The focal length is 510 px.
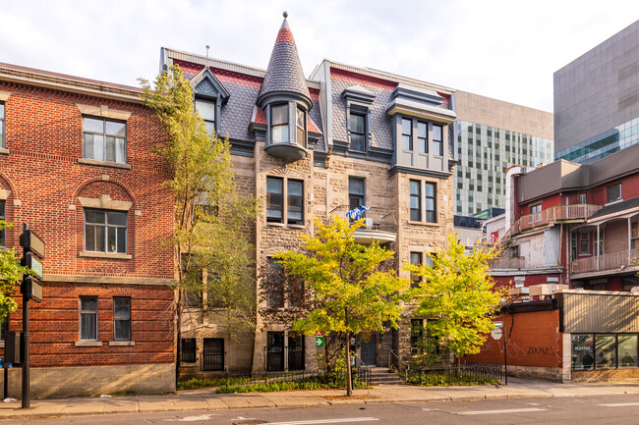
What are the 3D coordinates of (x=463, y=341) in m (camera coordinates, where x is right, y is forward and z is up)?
(6.29, 22.36, -5.62)

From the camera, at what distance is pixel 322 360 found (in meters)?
20.3

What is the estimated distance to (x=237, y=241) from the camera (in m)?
20.5

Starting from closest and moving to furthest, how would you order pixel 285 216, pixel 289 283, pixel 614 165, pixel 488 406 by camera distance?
pixel 488 406, pixel 289 283, pixel 285 216, pixel 614 165

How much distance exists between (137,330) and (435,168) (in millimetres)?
17177

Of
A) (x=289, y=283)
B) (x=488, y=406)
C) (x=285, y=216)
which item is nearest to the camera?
(x=488, y=406)

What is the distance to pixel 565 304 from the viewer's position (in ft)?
78.5

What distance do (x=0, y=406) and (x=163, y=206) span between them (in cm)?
826

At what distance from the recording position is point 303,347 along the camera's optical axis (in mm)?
23688

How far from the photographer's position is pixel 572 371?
2402 cm

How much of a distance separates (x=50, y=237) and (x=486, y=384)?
18496mm

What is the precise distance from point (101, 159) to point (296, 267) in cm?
838

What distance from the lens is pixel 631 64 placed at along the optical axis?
69.0 meters

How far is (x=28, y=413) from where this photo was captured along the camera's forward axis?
1409cm

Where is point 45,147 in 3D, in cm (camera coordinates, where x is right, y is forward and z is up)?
(-968, 1811, 229)

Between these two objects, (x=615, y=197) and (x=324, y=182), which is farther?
(x=615, y=197)

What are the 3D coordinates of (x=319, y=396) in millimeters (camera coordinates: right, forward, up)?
(17, 17969, -6450)

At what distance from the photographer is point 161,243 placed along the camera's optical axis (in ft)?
62.9

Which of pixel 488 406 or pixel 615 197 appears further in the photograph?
pixel 615 197

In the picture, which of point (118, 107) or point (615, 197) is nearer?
point (118, 107)

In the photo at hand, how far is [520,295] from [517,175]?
1620cm

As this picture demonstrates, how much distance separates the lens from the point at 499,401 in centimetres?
1816

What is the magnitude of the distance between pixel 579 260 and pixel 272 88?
24.6 metres
